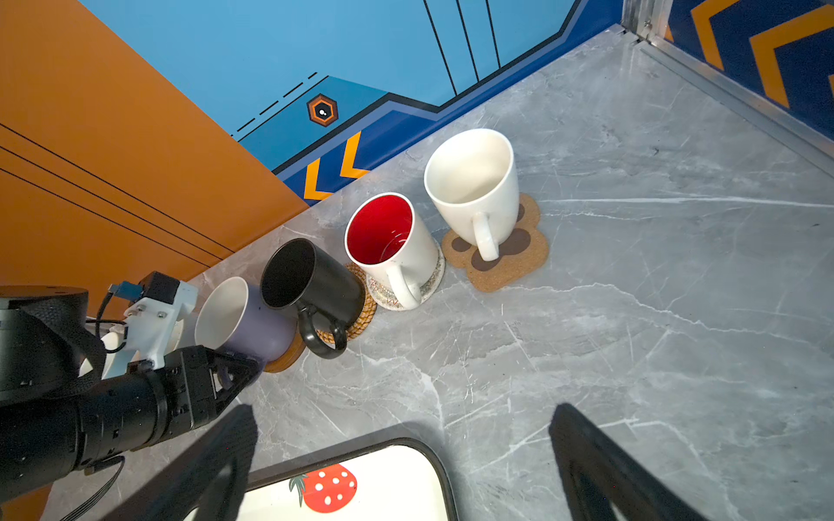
1. How far does the hand have to reach forward to get level with the brown coaster at (522, 252) (cm)?
21.7
2. Is the purple cup at (241, 326) positioned less than 74 cm from the arm's fingertips?
yes
3. Report the distance the black mug at (296, 263) lies ahead of the fingertips along the gripper's heading. (in cm)
25.7
4. What's the horizontal offset of the black mug at (296, 263) from the tool tip in this view (cm)?
left by 13.2
